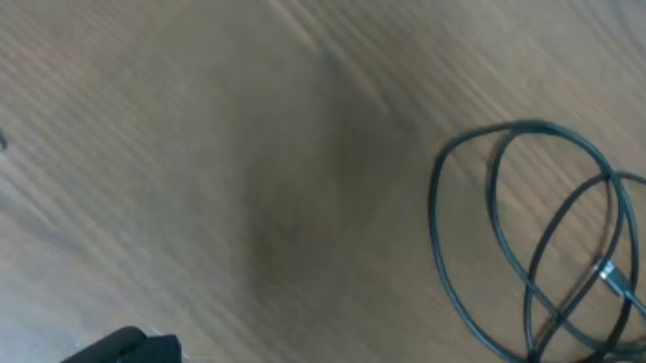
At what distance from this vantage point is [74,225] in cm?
34.5

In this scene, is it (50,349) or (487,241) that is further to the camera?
(487,241)

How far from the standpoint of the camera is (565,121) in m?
0.447

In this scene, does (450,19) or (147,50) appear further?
(450,19)

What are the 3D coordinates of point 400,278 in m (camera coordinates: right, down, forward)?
(0.050, 0.061, 0.382)

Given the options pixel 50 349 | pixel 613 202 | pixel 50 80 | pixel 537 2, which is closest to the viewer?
pixel 50 349

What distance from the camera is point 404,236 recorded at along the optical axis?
390 millimetres

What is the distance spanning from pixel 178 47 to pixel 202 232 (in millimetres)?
115

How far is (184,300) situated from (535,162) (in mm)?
258

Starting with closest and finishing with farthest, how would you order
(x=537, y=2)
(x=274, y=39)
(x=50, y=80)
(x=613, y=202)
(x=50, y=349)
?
(x=50, y=349) < (x=50, y=80) < (x=274, y=39) < (x=613, y=202) < (x=537, y=2)

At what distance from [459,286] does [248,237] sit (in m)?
0.139

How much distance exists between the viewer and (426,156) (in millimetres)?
408

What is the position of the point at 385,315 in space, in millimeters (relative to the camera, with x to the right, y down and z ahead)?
(40, 82, 374)

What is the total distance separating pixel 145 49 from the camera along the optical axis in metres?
0.377

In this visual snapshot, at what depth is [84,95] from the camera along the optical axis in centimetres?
36.2

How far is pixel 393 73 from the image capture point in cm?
41.7

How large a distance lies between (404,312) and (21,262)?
0.686 ft

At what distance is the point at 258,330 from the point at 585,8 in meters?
0.373

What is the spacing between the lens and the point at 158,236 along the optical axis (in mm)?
354

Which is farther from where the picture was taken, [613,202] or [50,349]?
[613,202]

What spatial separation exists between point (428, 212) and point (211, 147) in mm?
143

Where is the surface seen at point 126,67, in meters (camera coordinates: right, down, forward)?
(-0.112, -0.067, 0.372)

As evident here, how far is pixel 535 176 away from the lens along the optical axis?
42.7 centimetres
